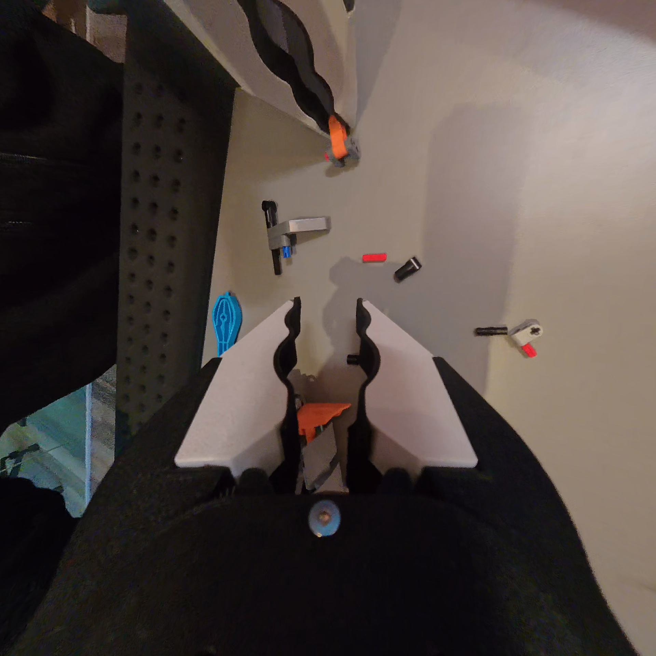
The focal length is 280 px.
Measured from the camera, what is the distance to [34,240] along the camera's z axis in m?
0.213

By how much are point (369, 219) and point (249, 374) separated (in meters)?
0.144

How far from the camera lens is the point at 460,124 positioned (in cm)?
15.8

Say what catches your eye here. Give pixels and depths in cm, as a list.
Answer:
- red pin (374,257): 18.4 cm

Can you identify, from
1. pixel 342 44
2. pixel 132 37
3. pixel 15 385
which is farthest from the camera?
pixel 15 385

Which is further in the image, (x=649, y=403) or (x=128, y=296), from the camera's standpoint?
(x=128, y=296)

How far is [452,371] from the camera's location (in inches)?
3.46

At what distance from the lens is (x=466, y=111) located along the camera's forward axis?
15.6 centimetres

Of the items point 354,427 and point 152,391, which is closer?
point 354,427

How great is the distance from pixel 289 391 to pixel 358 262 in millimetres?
135

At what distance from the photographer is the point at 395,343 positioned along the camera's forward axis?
10.0cm

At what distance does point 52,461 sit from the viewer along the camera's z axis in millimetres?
2147

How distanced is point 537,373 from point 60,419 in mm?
2838

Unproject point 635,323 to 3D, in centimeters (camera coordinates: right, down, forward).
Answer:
(16.0, -0.2, 14.3)

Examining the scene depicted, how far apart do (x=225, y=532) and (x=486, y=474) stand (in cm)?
5.4

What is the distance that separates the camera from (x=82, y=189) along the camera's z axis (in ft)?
0.750

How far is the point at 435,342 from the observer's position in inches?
7.20

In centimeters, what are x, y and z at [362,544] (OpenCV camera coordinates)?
(0.6, 3.6, 4.6)
